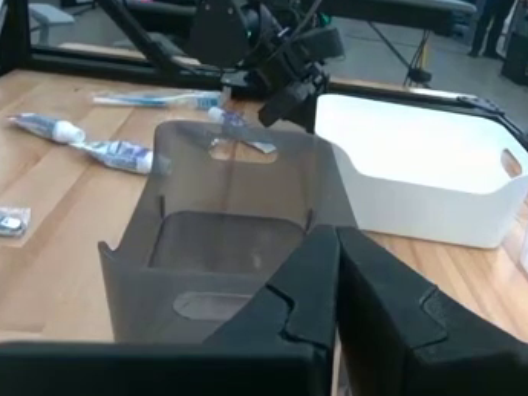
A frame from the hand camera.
The distance from the fingertips to the small grey bin at 218,225 is 32.0 cm.
